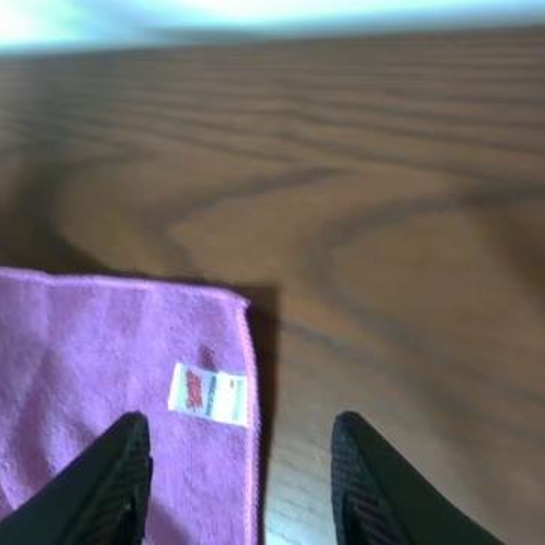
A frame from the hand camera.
Was the camera aimed too far left to have the mauve cloth seen at (x=34, y=353) centred?
1: yes 2: no
-> 2
Would the right arm have the shorter reach to the mauve cloth seen at (x=34, y=353), if arms stood at the photo's left and right edges?
1: no 2: yes
-> 1
